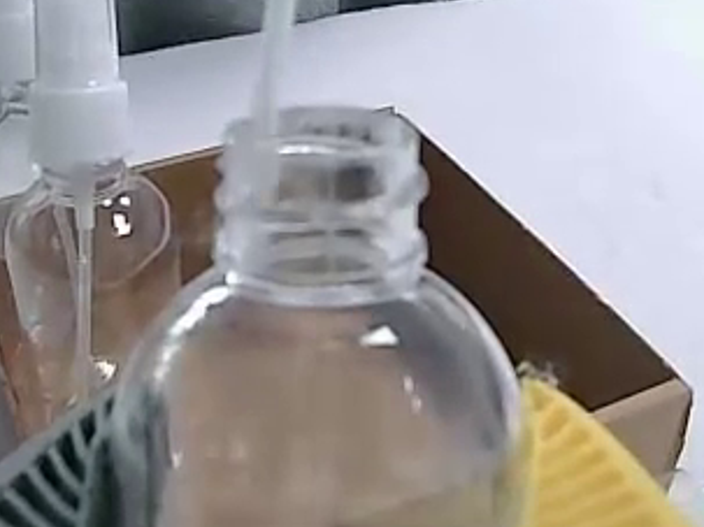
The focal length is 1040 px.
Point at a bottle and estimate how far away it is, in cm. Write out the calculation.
Location: (317, 421)
Edge pixels: (110, 428), (519, 428)
Size in the image = 519 - 110 = 409 px
Actual size ≈ 4.1 cm
Distance = focal length · actual size / size in the image = 1040 · 4.1 / 409 = 10.4 cm
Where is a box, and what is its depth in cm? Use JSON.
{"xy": [554, 328], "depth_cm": 30.4}
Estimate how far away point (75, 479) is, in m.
0.101
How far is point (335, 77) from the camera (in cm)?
48.2
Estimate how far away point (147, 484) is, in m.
0.105
